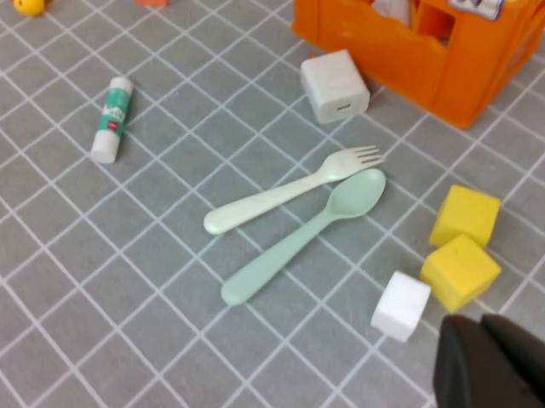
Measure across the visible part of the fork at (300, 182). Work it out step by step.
True size ≈ 16.2 cm
Edge pixels: (203, 226), (377, 149)
Size in the image = √((377 − 203)² + (226 − 149)²) = 190 px
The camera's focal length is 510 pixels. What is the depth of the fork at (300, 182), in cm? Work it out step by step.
Depth = focal length × true size / size in the image = 510 × 16.2 / 190 = 43.5 cm
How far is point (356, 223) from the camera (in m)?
0.41
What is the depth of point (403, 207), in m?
0.42
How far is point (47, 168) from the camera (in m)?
0.45
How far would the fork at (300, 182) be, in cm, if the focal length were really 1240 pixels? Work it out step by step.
Depth = focal length × true size / size in the image = 1240 × 16.2 / 190 = 105.7 cm
